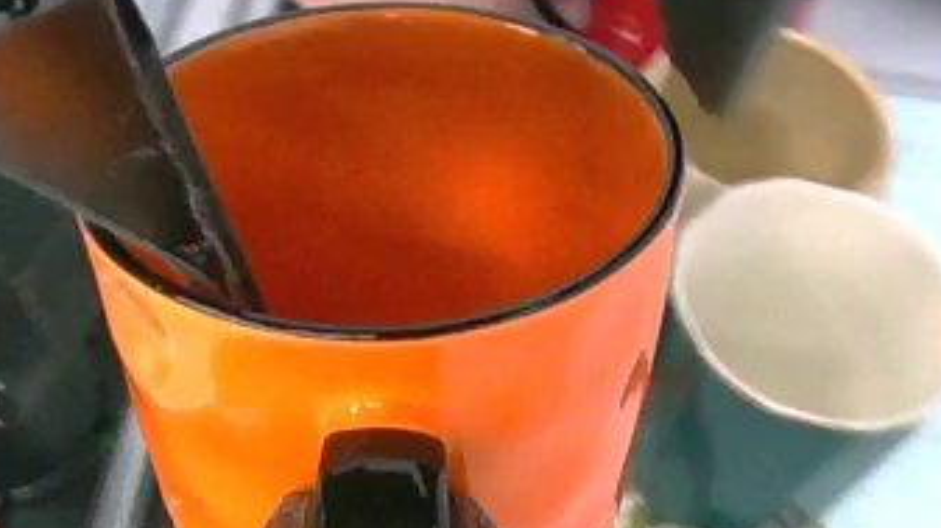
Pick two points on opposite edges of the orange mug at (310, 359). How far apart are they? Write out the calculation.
Real span ≈ 8.0 cm
Edge pixels: (104, 309), (633, 438)
Apparent span = sqrt((633 - 104)^2 + (438 - 309)^2) = 545 px
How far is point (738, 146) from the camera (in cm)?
41.7
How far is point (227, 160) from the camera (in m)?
0.189
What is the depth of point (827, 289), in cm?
32.1
